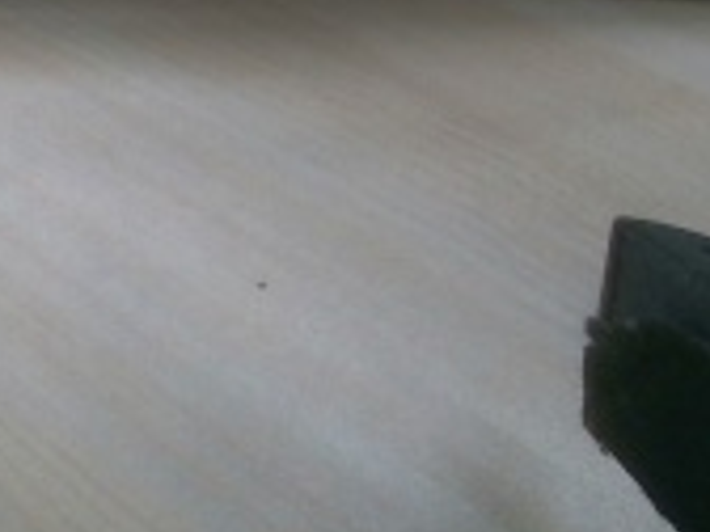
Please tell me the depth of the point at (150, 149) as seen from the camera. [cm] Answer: 15 cm
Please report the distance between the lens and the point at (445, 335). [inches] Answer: 6 in
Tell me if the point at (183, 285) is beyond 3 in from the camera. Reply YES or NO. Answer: YES
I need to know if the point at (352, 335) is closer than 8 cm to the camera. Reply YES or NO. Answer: NO
